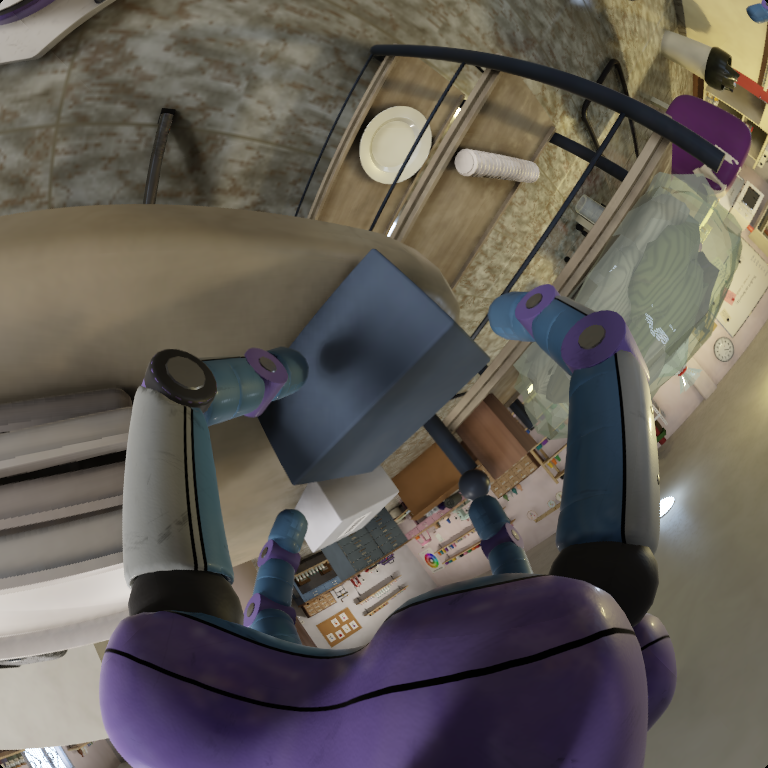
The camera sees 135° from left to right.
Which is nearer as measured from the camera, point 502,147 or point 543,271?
point 502,147

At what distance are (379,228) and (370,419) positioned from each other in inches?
36.89

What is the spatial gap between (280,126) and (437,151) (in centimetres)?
43.8

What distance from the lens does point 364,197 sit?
2.727ft

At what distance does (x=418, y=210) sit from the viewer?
55.6cm

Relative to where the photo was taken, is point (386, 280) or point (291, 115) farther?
point (291, 115)

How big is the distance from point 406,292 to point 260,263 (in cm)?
7.5

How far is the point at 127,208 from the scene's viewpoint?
0.359 feet

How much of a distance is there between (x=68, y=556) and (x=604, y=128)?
7.943 feet

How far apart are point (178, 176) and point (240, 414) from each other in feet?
2.655

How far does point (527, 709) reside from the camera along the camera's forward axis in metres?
0.015

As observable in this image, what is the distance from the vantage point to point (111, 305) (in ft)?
0.339

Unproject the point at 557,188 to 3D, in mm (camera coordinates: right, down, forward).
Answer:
(999, -1125, 1457)

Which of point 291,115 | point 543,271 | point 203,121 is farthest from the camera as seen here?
point 543,271

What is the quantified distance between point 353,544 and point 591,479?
16.433 ft

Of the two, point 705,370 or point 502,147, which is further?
point 705,370

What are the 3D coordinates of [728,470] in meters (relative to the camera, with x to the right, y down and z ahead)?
(2.540, 0.638, 1.369)

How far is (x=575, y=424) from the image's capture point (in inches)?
2.59

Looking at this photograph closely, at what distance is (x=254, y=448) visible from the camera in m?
0.262

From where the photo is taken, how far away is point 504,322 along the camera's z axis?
0.426ft

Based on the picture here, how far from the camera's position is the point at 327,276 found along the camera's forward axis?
176 millimetres

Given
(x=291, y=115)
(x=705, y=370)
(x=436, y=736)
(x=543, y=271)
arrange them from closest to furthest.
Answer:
(x=436, y=736) → (x=291, y=115) → (x=543, y=271) → (x=705, y=370)

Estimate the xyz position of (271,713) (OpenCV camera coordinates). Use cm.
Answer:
(-1.5, 4.5, 2.6)
